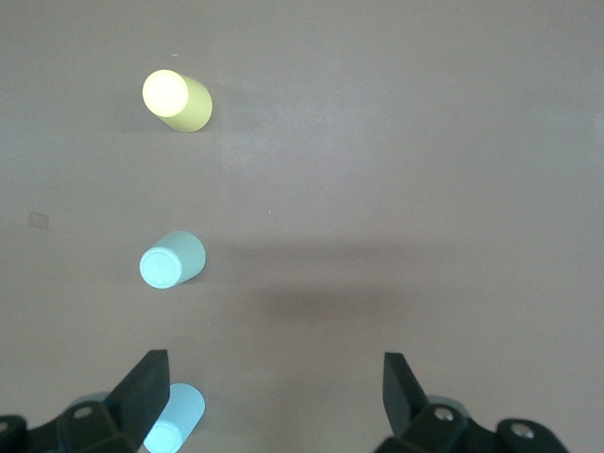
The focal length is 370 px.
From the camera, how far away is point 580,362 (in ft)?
1.890

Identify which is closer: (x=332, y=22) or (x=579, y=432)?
(x=332, y=22)

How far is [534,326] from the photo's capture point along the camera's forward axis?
56.9 centimetres

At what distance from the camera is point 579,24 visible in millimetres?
509

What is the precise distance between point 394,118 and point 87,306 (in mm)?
553

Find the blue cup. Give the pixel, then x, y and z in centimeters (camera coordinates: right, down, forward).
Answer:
(174,415), at (-18.8, 27.1, 52.3)

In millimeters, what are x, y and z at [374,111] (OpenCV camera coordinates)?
(101, -168, 527)

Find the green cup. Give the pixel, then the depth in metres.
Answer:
(172, 260), 0.475 metres

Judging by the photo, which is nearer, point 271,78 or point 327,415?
point 271,78

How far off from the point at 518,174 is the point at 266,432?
56.9 centimetres

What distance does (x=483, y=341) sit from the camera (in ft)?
1.880

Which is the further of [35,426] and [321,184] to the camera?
[35,426]

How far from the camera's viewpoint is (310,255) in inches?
21.94

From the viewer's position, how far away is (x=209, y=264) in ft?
1.842

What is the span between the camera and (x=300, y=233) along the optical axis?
0.553m

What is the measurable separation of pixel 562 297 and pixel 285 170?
472 mm

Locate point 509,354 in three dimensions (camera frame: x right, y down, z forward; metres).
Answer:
(0.326, 0.201, 0.576)

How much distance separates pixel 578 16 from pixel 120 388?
0.684 meters

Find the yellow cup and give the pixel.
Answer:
(176, 98)

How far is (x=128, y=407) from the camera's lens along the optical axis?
115 millimetres
